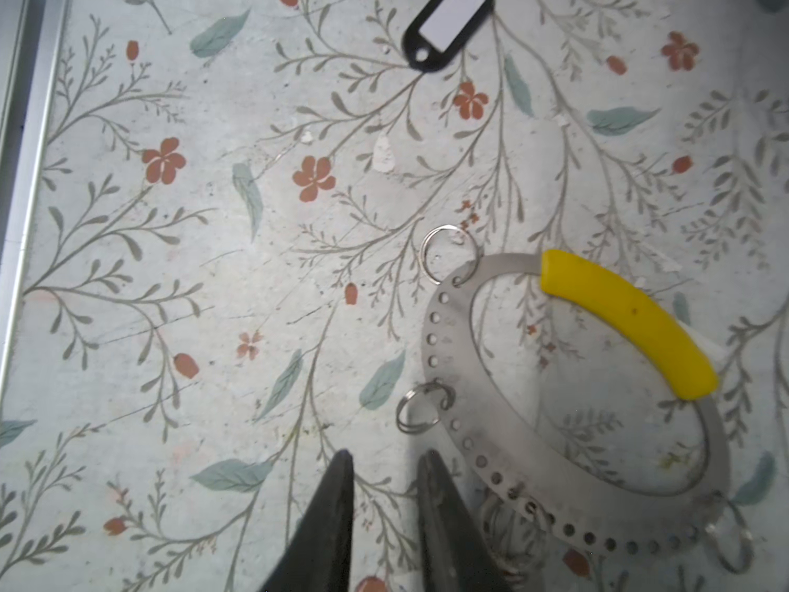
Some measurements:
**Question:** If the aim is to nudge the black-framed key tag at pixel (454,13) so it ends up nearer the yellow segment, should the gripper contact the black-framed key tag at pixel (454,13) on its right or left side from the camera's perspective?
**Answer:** left

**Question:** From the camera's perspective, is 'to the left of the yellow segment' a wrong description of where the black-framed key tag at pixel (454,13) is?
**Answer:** no

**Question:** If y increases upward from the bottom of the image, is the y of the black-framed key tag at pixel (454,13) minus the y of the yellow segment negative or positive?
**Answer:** positive

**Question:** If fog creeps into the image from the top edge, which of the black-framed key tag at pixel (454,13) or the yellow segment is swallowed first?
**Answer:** the black-framed key tag

